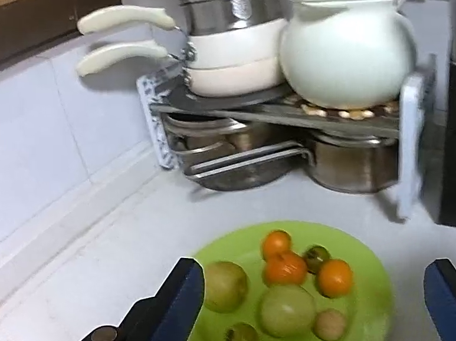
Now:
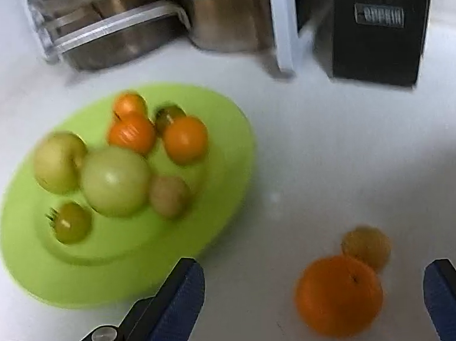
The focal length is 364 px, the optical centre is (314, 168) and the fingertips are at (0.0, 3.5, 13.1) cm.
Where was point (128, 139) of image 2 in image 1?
[288, 274]
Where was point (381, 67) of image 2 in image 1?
out of view
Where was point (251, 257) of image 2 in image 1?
out of view
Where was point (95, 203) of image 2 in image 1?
[270, 328]
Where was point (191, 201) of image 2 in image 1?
[346, 328]
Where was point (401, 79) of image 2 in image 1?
out of view
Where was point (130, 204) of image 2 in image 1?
[300, 330]
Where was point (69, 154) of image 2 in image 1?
[236, 282]
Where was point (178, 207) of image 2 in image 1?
[339, 334]
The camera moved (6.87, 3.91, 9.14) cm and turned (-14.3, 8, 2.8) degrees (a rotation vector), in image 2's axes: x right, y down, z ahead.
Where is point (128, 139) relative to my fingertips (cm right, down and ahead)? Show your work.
Match in image 1: (288, 274)
Lens distortion: too large to triangulate
Estimated depth ≈ 24.0 cm
Right of the camera ≈ -13.6 cm
Down from the camera ≈ -2.1 cm
From the fingertips = (right, down, depth) - fingertips = (-13.6, -2.1, 24.0) - (0.0, 3.5, 13.1) = (-13.6, -5.6, 10.9) cm
Would the fingertips close on that exact spot? no
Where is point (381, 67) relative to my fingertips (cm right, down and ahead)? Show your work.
Match in image 1: out of view, so can't triangulate
Estimated depth ≈ 31.2 cm
Right of the camera ≈ 6.0 cm
Down from the camera ≈ -9.0 cm
From the fingertips = (right, down, depth) - fingertips = (6.0, -9.0, 31.2) - (0.0, 3.5, 13.1) = (6.0, -12.5, 18.1) cm
Would the fingertips close on that exact spot? no
